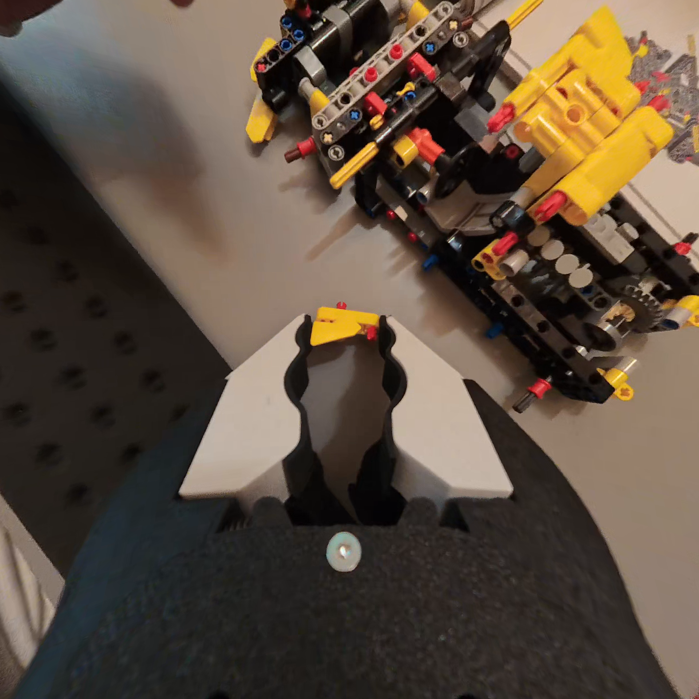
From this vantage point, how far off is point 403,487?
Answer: 2.8 inches
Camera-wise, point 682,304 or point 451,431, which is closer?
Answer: Point 451,431
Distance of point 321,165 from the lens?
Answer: 6.3 inches
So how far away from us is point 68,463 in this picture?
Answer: 4.8 inches
